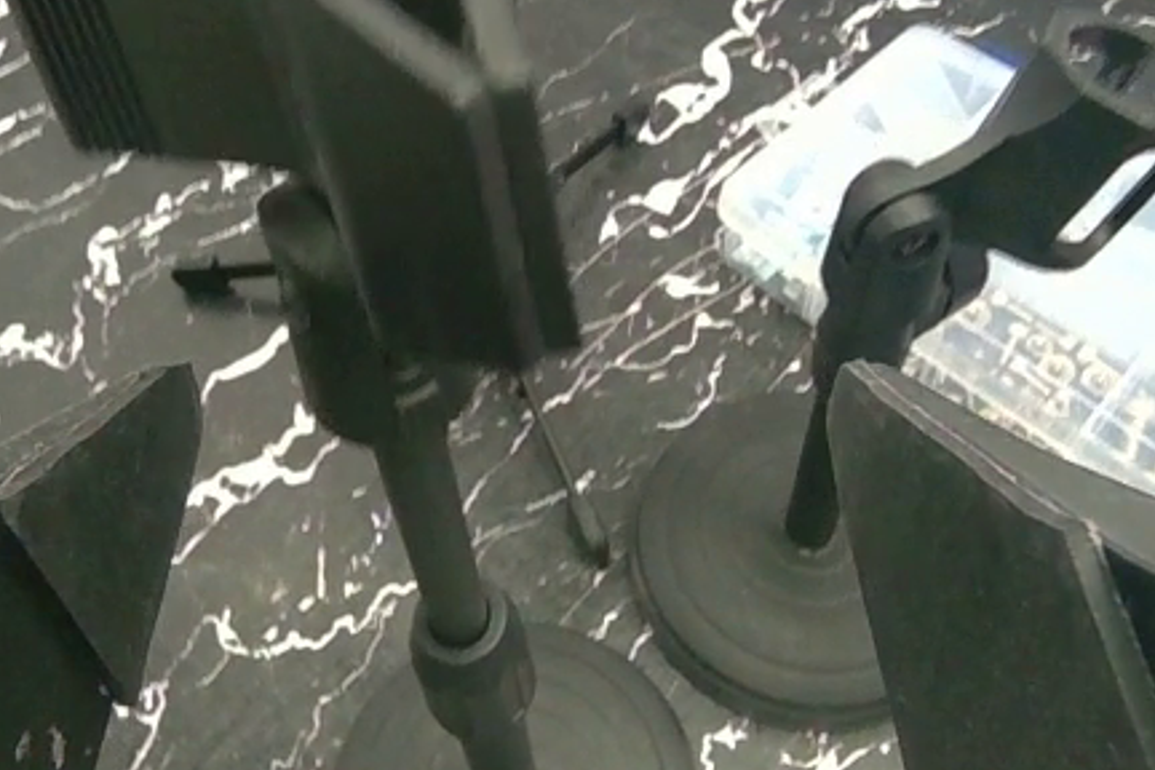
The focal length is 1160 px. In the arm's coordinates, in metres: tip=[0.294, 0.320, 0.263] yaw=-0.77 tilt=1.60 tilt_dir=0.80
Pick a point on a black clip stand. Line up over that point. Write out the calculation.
Black clip stand: at (747, 586)
Spot straight below the gripper: below the image
Offset right in the image ≈ 0.058 m
Offset up in the image ≈ 0.077 m
Image right, in the arm's axes = (cos(yaw), sin(yaw)) = (cos(-0.77), sin(-0.77)) = (0.718, -0.696)
Image up, in the arm's axes = (-sin(yaw), cos(yaw)) = (0.696, 0.718)
Move = offset right * image right + offset up * image up = 0.058 * (0.718, -0.696) + 0.077 * (0.696, 0.718) = (0.095, 0.015) m
New position = tip + move = (0.294, 0.320) + (0.095, 0.015) = (0.389, 0.335) m
Length of the move = sqrt(0.095^2 + 0.015^2) = 0.096 m
Lined up to begin with (within 0.02 m)? 0.096 >= 0.02, so no
